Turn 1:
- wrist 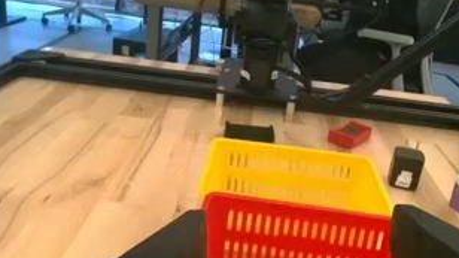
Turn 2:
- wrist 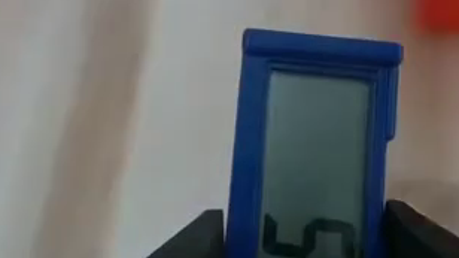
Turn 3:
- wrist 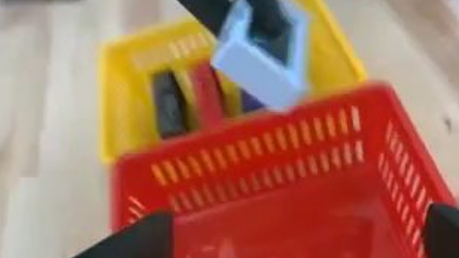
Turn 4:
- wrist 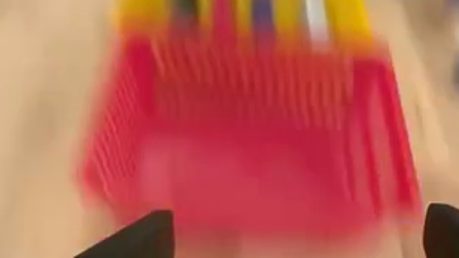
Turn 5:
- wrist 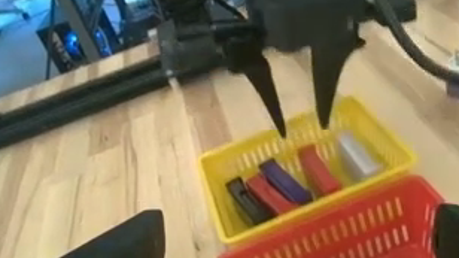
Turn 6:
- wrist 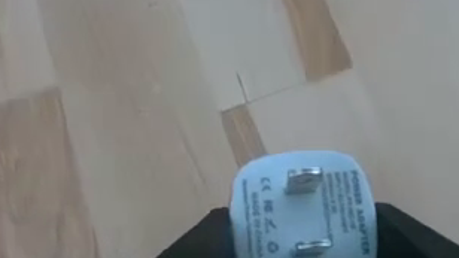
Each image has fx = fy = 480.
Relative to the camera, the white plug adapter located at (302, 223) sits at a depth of 97 millimetres.
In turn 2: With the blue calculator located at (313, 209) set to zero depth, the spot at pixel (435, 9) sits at 100 millimetres.
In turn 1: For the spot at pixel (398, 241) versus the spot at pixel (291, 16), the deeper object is the spot at pixel (291, 16).
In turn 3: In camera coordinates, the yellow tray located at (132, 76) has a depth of 346 millimetres.
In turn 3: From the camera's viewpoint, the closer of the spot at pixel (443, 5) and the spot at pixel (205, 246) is the spot at pixel (205, 246).
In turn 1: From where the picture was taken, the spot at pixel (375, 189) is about 410 millimetres away.
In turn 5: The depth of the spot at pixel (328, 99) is 377 millimetres.
